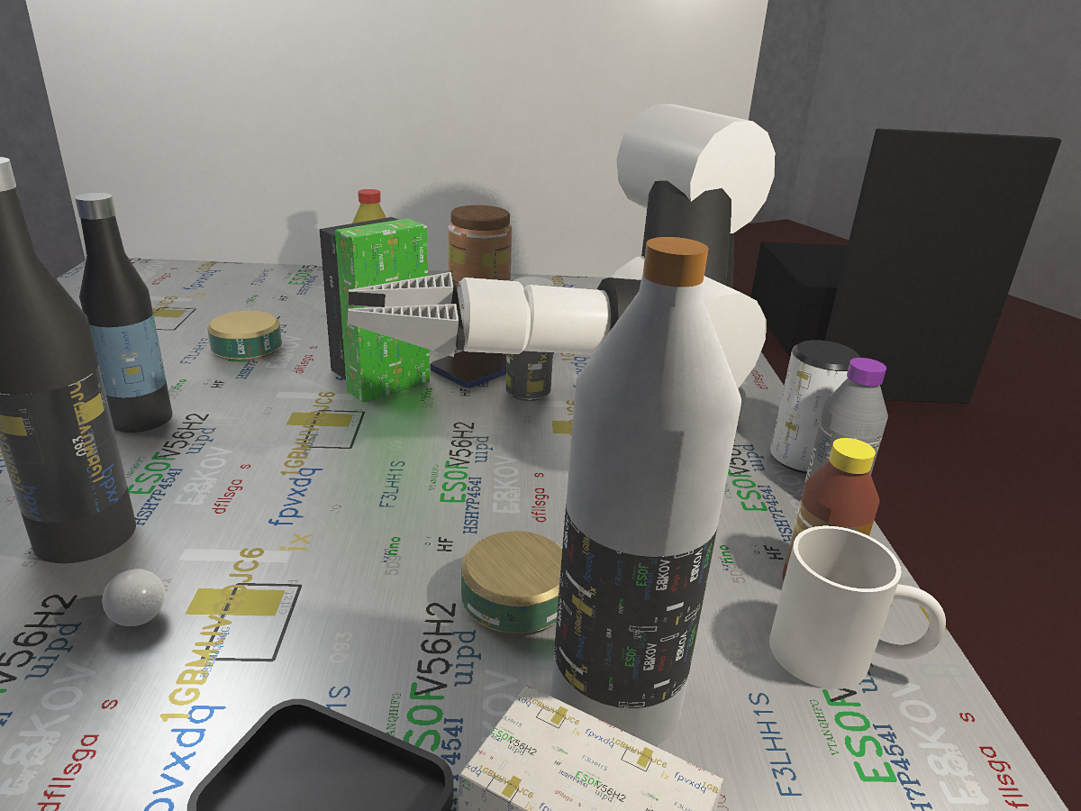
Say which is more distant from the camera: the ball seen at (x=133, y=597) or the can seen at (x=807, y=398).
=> The can
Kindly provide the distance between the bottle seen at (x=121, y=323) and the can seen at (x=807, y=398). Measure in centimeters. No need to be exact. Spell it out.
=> Sixty-six centimetres
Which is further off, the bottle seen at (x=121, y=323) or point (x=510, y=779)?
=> The bottle seen at (x=121, y=323)
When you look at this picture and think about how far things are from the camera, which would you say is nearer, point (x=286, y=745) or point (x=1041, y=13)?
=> Point (x=286, y=745)
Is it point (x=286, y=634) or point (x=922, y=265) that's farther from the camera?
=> Point (x=922, y=265)
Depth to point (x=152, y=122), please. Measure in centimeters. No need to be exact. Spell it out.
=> One hundred seventeen centimetres
